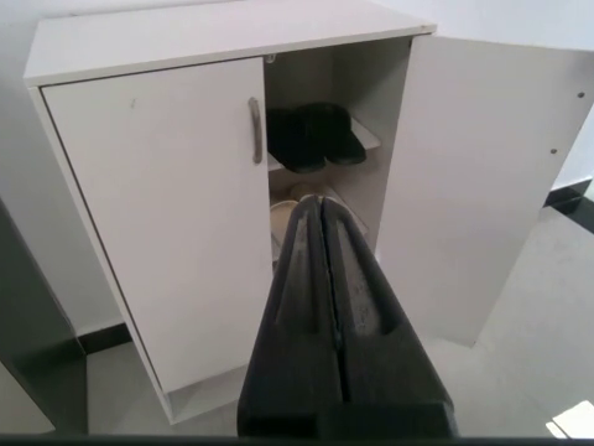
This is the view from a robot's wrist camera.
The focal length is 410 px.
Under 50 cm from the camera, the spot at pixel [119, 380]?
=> No
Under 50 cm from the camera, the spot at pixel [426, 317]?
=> No
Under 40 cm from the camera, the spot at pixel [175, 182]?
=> No
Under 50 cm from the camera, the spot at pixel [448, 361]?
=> No
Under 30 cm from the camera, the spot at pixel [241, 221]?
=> No
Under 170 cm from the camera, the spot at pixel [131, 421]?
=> Yes
